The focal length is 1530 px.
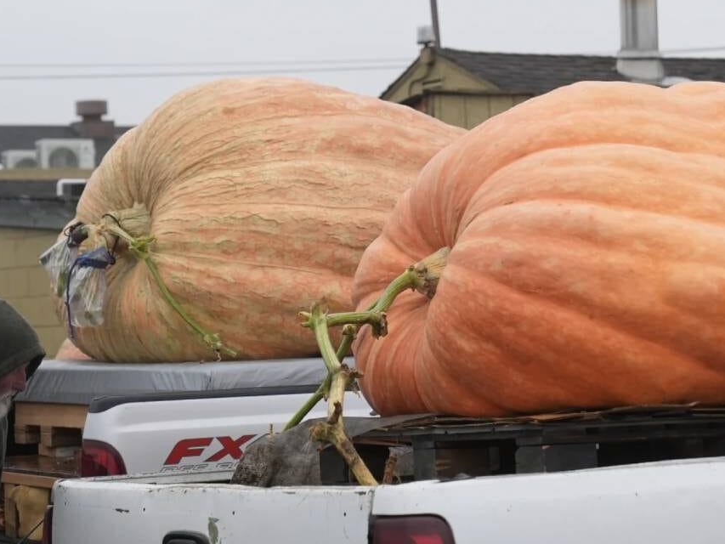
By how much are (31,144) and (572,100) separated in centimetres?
5268

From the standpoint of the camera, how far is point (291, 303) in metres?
5.89

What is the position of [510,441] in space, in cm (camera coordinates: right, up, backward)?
(39, -44, -397)

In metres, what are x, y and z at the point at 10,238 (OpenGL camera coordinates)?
(-4.08, 0.39, -17.76)

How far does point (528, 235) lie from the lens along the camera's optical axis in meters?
3.75

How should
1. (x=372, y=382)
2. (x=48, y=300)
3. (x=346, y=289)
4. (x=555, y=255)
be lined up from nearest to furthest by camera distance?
1. (x=555, y=255)
2. (x=372, y=382)
3. (x=346, y=289)
4. (x=48, y=300)

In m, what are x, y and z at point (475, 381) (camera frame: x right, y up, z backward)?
(0.28, -0.28, -3.85)

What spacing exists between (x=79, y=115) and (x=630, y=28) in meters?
29.8

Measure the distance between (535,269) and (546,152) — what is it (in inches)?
15.8

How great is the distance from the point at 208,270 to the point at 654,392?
8.54 feet

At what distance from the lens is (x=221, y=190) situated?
608cm

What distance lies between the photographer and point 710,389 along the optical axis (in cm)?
372

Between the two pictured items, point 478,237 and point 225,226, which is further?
point 225,226

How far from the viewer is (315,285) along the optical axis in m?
5.89

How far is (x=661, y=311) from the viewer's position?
3623mm

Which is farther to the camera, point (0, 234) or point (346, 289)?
point (0, 234)

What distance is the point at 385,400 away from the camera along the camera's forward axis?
4.31 metres

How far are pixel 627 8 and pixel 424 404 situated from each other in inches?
605

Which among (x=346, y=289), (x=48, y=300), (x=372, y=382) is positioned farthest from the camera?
(x=48, y=300)

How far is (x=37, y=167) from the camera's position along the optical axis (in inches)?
1498

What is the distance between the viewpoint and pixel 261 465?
3975 millimetres

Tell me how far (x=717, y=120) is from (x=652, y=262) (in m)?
0.64
